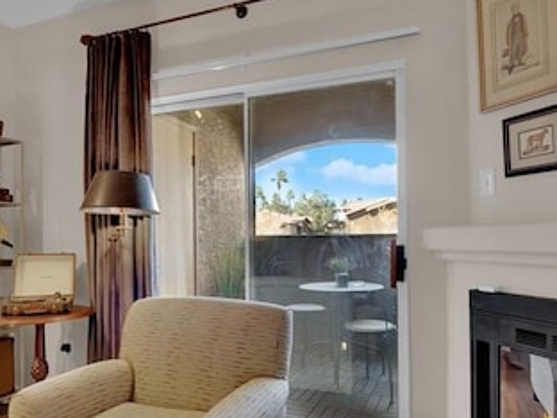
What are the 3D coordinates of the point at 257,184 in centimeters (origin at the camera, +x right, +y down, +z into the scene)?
(-12, -14, 287)

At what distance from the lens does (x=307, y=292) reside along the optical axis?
276 centimetres

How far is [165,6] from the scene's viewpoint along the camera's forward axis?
10.1 ft

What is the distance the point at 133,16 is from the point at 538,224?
105 inches

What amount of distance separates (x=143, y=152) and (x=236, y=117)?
0.60m

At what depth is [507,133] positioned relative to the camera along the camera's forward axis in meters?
2.11

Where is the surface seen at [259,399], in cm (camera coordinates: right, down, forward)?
(-7, 67, 165)

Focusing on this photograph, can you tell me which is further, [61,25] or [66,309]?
[61,25]

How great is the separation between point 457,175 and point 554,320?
882mm

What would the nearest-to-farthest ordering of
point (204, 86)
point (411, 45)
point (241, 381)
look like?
point (241, 381) < point (411, 45) < point (204, 86)

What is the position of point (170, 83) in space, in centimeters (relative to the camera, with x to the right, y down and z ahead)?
(-68, -78, 307)

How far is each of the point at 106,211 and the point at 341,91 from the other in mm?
1425

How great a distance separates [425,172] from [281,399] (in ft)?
4.35

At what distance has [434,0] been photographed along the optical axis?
2432 mm

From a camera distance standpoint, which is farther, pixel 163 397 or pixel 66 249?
pixel 66 249

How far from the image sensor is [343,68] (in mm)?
2610

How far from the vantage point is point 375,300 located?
8.49 ft

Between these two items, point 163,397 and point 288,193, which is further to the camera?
point 288,193

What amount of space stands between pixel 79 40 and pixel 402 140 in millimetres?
2288

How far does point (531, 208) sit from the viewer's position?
199 cm

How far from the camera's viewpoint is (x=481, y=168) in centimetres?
226

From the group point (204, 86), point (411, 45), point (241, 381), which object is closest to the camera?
point (241, 381)

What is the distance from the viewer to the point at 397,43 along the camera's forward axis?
2.52 m
